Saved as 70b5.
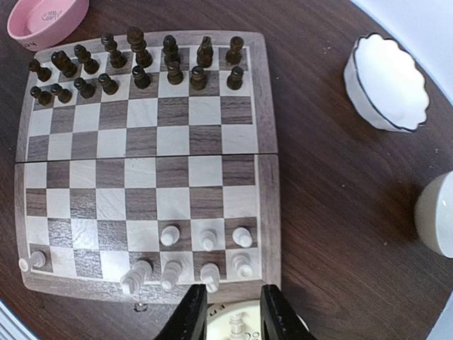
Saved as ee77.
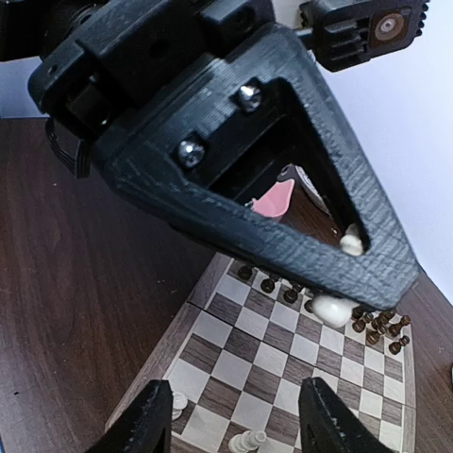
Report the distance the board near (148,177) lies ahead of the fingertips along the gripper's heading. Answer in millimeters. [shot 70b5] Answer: 129 millimeters
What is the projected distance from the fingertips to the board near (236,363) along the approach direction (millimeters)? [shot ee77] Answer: 132 millimeters
